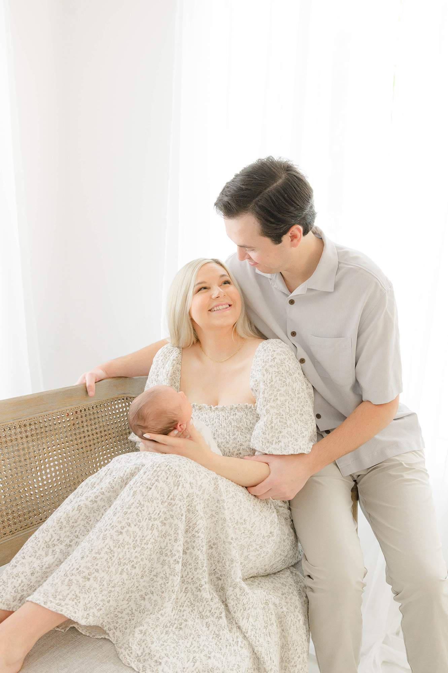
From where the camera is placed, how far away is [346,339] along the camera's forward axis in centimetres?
156

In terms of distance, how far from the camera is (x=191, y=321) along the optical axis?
69.9 inches

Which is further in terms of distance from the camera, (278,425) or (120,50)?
(120,50)

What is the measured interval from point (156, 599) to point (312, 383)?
2.63ft

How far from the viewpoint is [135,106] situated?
2.59 m

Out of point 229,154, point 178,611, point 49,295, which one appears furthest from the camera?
point 49,295

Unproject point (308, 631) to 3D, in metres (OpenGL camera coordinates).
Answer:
(0.23, -0.80, -1.36)

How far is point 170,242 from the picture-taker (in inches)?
95.3

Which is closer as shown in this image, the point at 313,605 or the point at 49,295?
the point at 313,605

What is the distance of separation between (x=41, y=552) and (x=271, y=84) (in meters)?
1.87

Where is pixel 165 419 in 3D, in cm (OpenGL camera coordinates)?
(-16, -23, -141)

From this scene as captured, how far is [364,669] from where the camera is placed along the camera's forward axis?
5.61ft

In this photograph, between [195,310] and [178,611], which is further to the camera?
[195,310]

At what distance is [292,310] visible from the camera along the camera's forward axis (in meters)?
1.65

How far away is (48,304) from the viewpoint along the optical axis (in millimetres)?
2789

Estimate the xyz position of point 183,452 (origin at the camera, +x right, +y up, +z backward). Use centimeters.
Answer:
(-11, -32, -136)

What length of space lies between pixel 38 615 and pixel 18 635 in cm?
5

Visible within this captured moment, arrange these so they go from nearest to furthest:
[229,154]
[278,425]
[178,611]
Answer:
[178,611], [278,425], [229,154]

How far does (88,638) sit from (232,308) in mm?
1001

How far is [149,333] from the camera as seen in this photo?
2725 millimetres

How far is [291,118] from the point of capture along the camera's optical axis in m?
2.01

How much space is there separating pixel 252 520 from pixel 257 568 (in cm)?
14

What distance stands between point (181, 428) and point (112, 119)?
192cm
